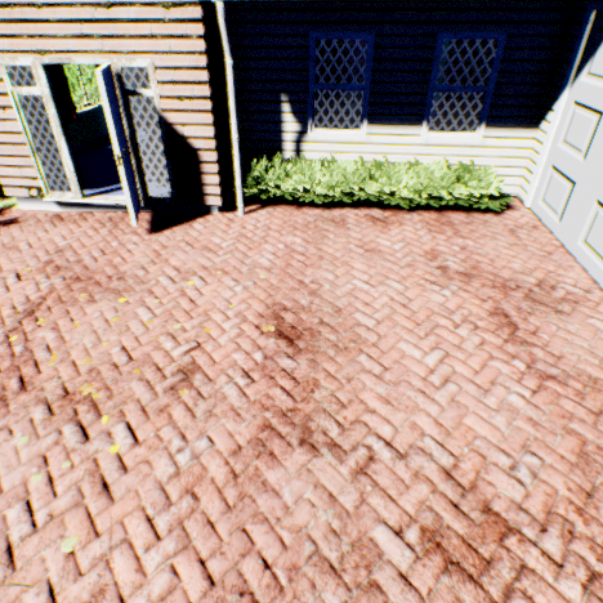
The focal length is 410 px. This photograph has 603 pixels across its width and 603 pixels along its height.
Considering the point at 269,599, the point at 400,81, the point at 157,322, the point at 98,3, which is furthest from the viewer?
the point at 400,81

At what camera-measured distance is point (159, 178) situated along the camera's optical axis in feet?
24.9

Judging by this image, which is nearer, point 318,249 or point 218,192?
point 318,249

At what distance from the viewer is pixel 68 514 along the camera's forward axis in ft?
9.84

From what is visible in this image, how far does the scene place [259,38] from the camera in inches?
265

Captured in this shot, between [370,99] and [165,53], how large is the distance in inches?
133

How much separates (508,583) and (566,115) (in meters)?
6.45

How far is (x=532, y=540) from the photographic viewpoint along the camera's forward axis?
2858mm

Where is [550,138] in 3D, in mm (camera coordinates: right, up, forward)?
(3991, 2614, 6669)

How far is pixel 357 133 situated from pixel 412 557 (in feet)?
21.8

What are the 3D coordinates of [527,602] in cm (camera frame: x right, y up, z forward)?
(137, -183, 256)

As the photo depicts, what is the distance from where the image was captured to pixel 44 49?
6089 mm

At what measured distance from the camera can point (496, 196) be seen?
7.37 metres

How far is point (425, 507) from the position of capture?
3046 mm

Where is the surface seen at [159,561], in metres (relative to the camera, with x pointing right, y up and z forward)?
(-0.95, -1.73, 2.75)

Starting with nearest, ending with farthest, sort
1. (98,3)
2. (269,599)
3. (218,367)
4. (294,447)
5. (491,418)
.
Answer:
(269,599) → (294,447) → (491,418) → (218,367) → (98,3)

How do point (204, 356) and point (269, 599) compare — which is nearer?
point (269, 599)

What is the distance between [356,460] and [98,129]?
36.8 ft

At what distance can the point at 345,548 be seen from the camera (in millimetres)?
2816

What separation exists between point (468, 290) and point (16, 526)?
514cm

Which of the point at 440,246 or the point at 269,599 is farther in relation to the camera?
the point at 440,246

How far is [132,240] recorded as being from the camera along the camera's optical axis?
21.7ft

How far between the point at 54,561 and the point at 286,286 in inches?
143
